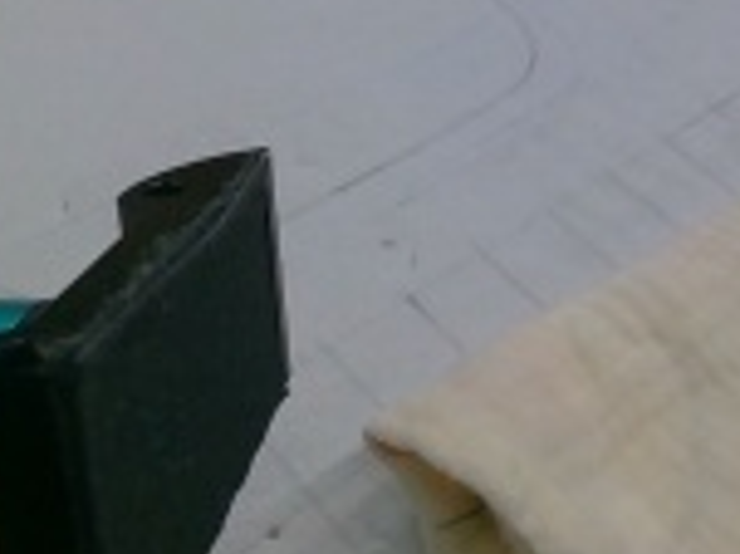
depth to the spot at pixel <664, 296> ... 7.7 in
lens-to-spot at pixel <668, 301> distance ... 7.6 in
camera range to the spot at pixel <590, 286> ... 8.5 in
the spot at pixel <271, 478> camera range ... 7.5 in
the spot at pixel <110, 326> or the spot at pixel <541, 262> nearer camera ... the spot at pixel <110, 326>
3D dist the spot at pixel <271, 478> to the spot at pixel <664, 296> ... 3.0 in
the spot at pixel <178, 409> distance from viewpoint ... 3.3 in
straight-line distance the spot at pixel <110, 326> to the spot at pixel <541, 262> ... 6.2 in
